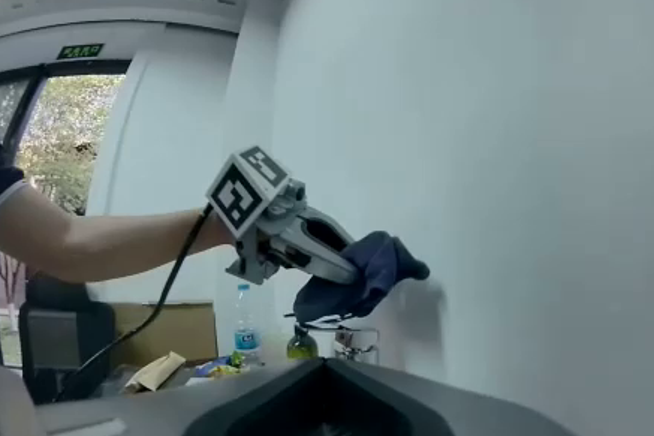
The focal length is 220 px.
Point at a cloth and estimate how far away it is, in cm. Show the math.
Position in the image: (379, 255)
Edges: (296, 319), (407, 250)
Apparent size = √((407 - 296)² + (319 - 250)²) = 131 px
True size ≈ 14.6 cm
Depth = focal length × true size / apparent size = 220 × 14.6 / 131 = 24.5 cm
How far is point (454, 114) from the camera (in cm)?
21.3
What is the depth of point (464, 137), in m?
0.20
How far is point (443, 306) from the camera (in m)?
0.23
